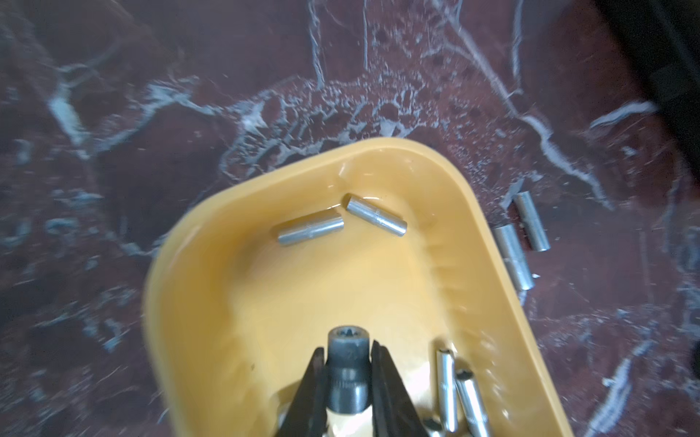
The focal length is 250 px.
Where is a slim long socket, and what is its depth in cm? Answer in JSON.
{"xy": [536, 232], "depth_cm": 19.9}
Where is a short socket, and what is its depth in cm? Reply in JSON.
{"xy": [348, 339], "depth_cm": 8.8}
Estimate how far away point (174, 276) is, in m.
0.116
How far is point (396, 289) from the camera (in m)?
0.182
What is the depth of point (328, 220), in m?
0.171
